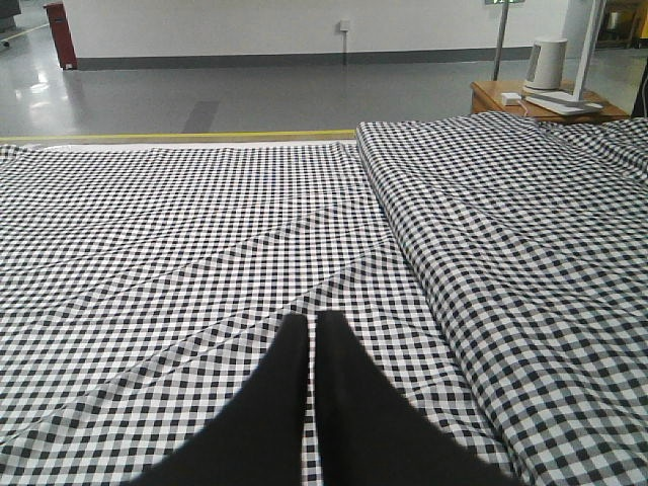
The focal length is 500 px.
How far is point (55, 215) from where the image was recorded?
3.684 feet

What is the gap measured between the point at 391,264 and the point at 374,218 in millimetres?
178

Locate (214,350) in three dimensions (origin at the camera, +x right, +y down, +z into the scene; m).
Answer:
(-0.146, 0.187, 0.730)

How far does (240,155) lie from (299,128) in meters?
1.857

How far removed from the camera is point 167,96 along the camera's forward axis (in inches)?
154.14

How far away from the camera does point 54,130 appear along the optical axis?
3.349 m

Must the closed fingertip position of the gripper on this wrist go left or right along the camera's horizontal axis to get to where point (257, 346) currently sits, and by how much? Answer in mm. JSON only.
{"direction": "left", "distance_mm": 84}

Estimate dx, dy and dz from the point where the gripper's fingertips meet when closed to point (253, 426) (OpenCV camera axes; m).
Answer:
(-0.009, -0.001, -0.050)

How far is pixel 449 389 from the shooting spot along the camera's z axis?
2.168 feet

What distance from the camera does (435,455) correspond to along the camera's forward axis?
0.064 metres

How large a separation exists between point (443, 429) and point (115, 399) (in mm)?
420

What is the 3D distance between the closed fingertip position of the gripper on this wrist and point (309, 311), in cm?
69.9

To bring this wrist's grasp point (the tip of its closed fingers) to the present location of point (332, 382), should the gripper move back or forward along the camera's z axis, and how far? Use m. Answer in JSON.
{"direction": "back", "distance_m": 0.036}

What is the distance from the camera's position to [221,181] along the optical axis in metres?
1.269

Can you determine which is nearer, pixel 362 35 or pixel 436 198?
pixel 436 198

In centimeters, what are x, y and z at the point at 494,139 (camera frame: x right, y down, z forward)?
(44.2, -20.6, 122.6)

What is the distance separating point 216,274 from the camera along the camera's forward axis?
906 millimetres

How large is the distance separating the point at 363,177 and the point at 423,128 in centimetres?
24.4

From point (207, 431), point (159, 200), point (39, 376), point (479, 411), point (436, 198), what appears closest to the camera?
point (207, 431)

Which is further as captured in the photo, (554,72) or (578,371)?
(554,72)

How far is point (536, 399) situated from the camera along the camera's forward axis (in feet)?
1.820

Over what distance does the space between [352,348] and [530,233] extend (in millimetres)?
832

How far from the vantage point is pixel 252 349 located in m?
0.736

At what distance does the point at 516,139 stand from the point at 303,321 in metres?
1.228

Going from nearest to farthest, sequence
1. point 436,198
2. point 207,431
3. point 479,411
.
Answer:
point 207,431 → point 479,411 → point 436,198

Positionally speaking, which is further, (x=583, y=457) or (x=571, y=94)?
(x=571, y=94)

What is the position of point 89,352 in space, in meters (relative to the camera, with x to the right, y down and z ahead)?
(-0.331, 0.191, 0.739)
